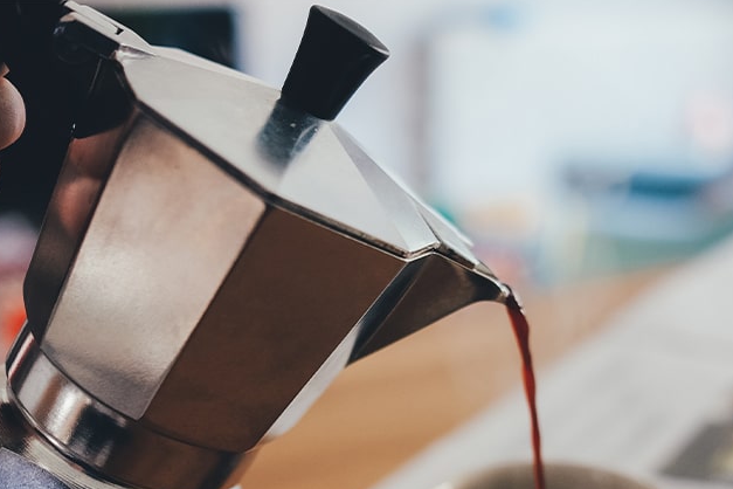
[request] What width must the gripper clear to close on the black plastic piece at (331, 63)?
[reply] It measures about 20 mm.
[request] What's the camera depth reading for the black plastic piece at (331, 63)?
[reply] It's about 424 mm away.
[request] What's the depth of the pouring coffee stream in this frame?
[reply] I'd estimate 492 mm.
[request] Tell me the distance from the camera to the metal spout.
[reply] It's 447 mm away.
